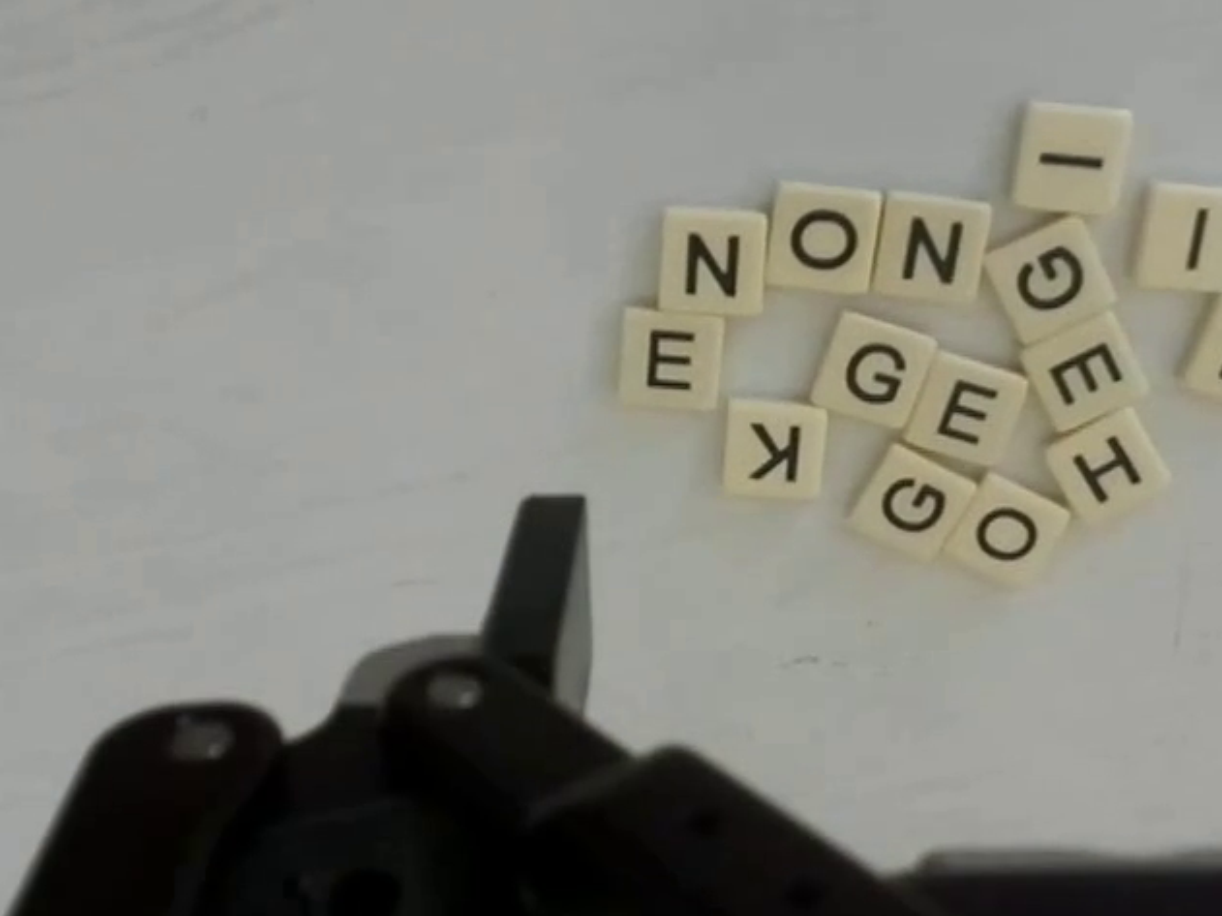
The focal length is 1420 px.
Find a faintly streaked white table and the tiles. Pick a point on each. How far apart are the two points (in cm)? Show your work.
Faintly streaked white table: pixel (140, 142), depth: about 25.3 cm
Tiles: pixel (876, 368), depth: about 26.2 cm
Difference in the image plane: about 13.8 cm
Depth difference = 26.2 - 25.3 = 0.9 cm
Straight-line distance = sqrt(difference in the image plane^2 + depth difference^2) = sqrt(13.8^2 + 0.9^2) = 13.8 cm
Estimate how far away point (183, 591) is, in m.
0.282
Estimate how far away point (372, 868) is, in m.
0.114
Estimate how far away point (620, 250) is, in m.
0.258
